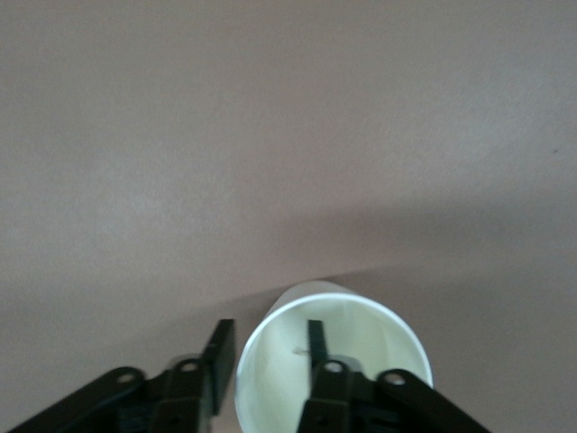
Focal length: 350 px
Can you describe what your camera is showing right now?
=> I see the black fingers of my gripper around the rim of a white cup, with a plain greyish surface behind it.
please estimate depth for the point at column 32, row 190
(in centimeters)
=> That's 21.4 cm.
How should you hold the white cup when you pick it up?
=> Grip its wall gently, with one finger inside and one outside, so it doesn't get crushed.
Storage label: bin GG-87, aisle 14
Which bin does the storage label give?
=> The label gives bin GG-87.
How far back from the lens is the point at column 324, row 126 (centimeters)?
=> The point at column 324, row 126 sits about 21.5 cm away.
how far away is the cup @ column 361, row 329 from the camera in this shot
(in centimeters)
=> I'd estimate 19.6 cm.
